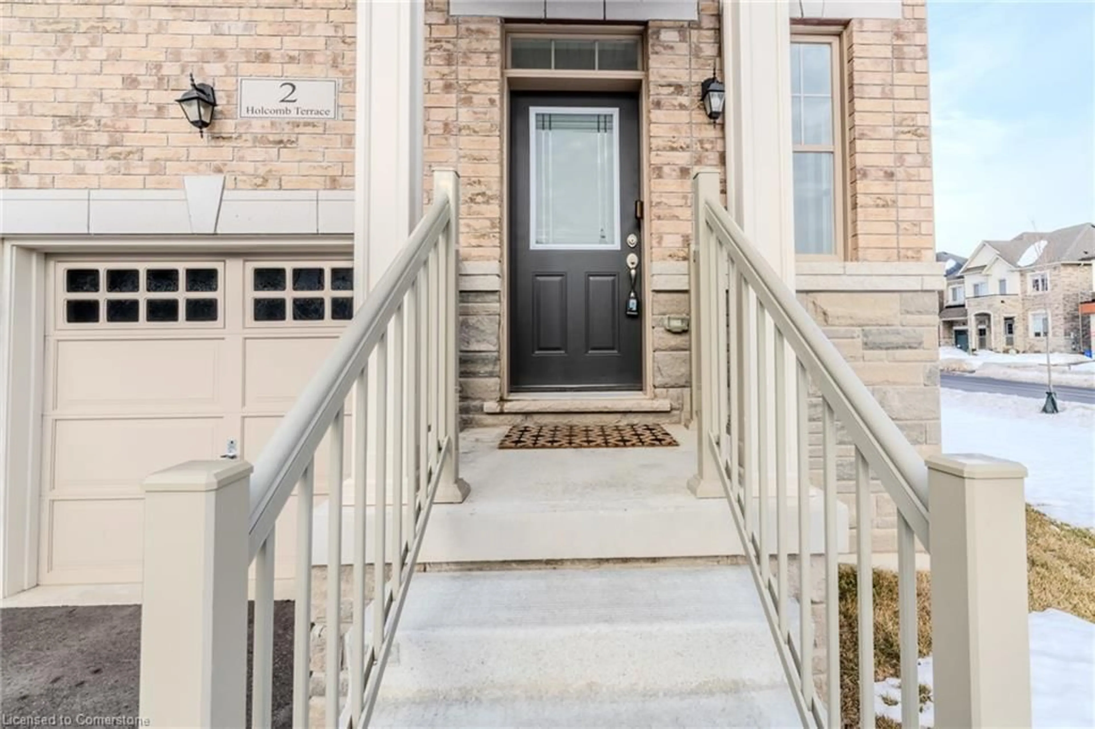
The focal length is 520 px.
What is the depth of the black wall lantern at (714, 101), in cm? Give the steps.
Opposite edges: (713, 76), (713, 121)
Real size ≈ 26.9 cm
Apparent size = 121 - 76 = 45 px
Depth = focal length * real size / apparent size = 520 * 26.9 / 45 = 310.8 cm
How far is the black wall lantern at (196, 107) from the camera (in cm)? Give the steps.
Opposite edges: (209, 84), (189, 122)
Real size ≈ 25.4 cm
Apparent size = sqrt((209 - 189)^2 + (122 - 84)^2) = 43 px
Depth = focal length * real size / apparent size = 520 * 25.4 / 43 = 307.2 cm
